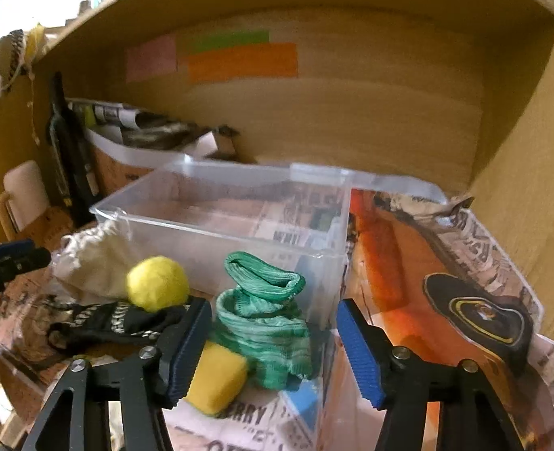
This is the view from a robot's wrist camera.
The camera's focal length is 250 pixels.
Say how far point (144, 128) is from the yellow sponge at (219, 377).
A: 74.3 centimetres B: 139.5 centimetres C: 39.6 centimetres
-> C
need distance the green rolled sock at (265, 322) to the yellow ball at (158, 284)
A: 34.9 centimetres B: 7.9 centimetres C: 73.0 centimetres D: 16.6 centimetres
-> B
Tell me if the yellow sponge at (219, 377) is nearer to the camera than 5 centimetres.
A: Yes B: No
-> B
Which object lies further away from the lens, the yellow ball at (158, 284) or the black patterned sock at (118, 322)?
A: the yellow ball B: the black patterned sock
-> A
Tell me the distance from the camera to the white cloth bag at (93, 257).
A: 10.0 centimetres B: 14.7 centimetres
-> B
